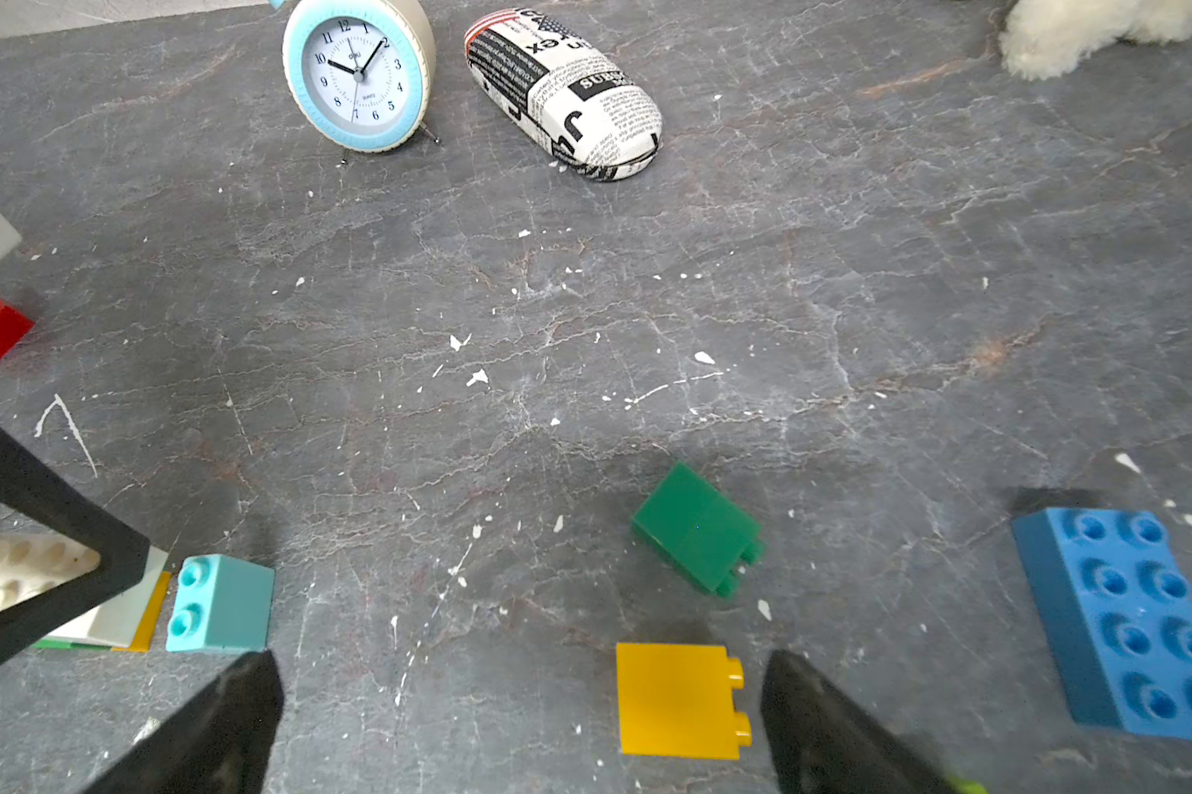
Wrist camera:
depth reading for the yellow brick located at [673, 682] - 17.9 centimeters
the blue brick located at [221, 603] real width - 3.7 centimeters
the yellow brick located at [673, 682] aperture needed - 3.8 centimeters
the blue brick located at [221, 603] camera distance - 19.8 centimeters
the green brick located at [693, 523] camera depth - 20.1 centimeters
